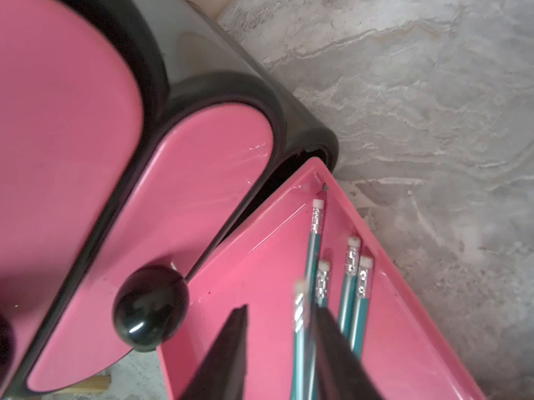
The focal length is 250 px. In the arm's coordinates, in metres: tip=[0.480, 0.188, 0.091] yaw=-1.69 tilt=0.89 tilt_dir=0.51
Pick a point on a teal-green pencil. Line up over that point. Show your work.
Teal-green pencil: at (358, 323)
Spot straight below the gripper: (345, 295)
Error right in the image: about 0.007 m
Error up in the image: about -0.013 m
Image right, in the arm's axes = (cos(yaw), sin(yaw)) = (cos(-1.69), sin(-1.69)) = (-0.119, -0.993)
Image up, in the arm's axes = (-sin(yaw), cos(yaw)) = (0.993, -0.119)
Move = error right * image right + error up * image up = 0.007 * (-0.119, -0.993) + (-0.013) * (0.993, -0.119) = (-0.014, -0.005) m
Target = tip + move = (0.480, 0.188) + (-0.014, -0.005) = (0.466, 0.183) m
Length of the move = sqrt((-0.014)^2 + (-0.005)^2) = 0.015 m
Lined up already (within 0.02 m)? 0.015 < 0.02, so yes
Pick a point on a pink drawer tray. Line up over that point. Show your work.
Pink drawer tray: at (250, 273)
Spot straight below the gripper: (345, 295)
Error right in the image: about -0.071 m
Error up in the image: about 0.006 m
Image right, in the arm's axes = (cos(yaw), sin(yaw)) = (cos(-1.69), sin(-1.69)) = (-0.119, -0.993)
Image up, in the arm's axes = (-sin(yaw), cos(yaw)) = (0.993, -0.119)
Move = error right * image right + error up * image up = -0.071 * (-0.119, -0.993) + 0.006 * (0.993, -0.119) = (0.014, 0.070) m
Target = tip + move = (0.480, 0.188) + (0.014, 0.070) = (0.494, 0.258) m
Length of the move = sqrt(0.014^2 + 0.070^2) = 0.071 m
Lined up already (within 0.02 m)? 0.071 >= 0.02, so no
